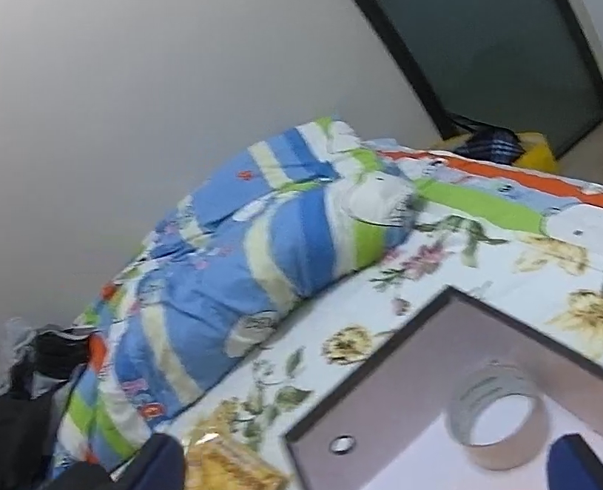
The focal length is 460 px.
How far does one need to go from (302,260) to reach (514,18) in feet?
4.646

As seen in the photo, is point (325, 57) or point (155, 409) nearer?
point (155, 409)

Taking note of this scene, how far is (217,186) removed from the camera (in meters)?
1.254

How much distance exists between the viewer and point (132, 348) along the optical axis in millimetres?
784

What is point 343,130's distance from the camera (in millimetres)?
1293

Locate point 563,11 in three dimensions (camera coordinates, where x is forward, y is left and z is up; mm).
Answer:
(1483, -1028, 1028)

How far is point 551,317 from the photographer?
1.333 feet

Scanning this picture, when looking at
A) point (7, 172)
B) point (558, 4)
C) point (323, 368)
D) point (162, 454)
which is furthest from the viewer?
point (558, 4)

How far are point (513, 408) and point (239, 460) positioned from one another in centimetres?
31.7

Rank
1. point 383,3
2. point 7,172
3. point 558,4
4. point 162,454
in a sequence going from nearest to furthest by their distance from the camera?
point 162,454 < point 7,172 < point 383,3 < point 558,4

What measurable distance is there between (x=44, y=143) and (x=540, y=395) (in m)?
1.406

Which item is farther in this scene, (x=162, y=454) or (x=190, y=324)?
(x=190, y=324)

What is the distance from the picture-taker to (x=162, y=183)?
133.4 centimetres

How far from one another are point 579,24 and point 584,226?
160.6 centimetres

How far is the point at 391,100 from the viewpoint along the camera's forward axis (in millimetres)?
1442

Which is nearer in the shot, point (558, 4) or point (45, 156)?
point (45, 156)

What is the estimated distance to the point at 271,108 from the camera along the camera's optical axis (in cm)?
136.0

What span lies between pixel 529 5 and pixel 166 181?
149.2 centimetres

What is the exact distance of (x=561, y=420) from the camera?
31.6 cm

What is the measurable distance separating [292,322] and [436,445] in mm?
414

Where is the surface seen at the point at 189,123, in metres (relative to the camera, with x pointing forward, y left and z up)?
(1.313, 0.342, 0.369)

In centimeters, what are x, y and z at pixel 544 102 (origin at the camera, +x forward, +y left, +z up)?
(158.0, -94.6, 61.0)

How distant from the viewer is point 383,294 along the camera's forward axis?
2.165 feet
